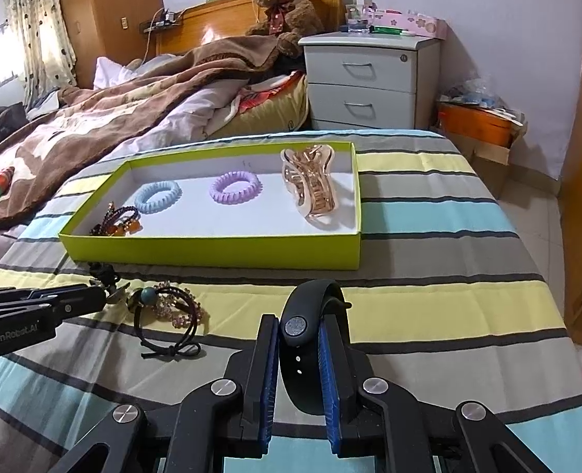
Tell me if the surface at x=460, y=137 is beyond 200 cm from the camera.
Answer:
No.
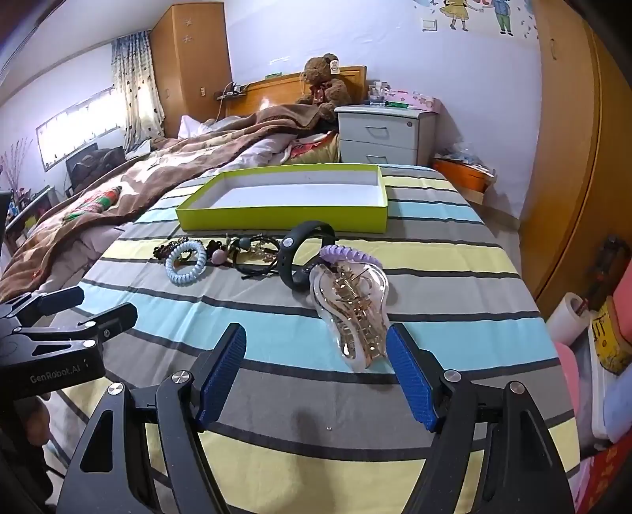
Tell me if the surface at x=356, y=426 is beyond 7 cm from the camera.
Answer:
Yes.
